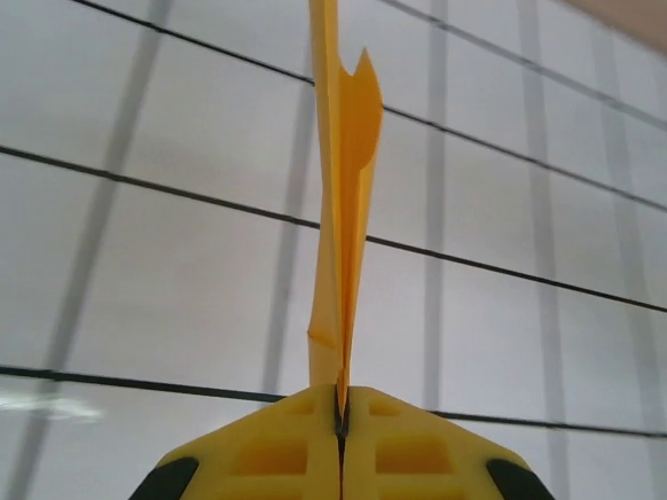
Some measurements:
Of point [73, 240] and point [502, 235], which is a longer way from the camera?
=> point [502, 235]
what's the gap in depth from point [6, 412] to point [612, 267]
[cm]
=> 17.5
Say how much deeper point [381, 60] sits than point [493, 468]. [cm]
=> 26.7
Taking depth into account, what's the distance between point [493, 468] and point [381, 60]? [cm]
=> 31.7
